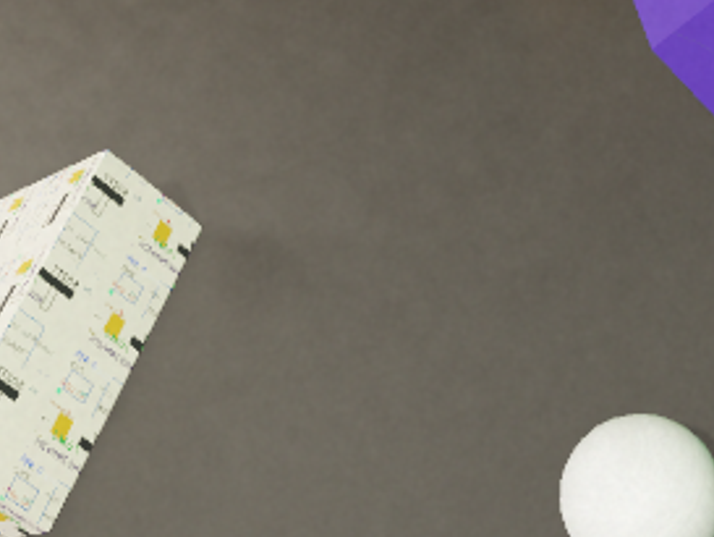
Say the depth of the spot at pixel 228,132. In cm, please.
roughly 81.8 cm
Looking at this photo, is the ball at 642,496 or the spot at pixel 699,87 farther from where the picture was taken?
the spot at pixel 699,87
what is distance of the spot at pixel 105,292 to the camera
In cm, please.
roughly 72.4 cm
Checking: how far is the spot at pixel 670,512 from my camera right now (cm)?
roughly 38.7 cm
